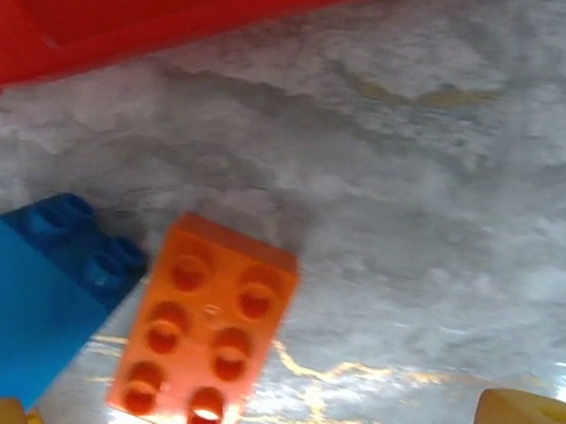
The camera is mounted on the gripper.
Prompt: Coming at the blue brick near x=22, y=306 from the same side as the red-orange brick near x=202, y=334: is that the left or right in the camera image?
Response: right

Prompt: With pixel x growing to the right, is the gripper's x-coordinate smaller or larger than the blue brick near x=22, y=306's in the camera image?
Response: larger

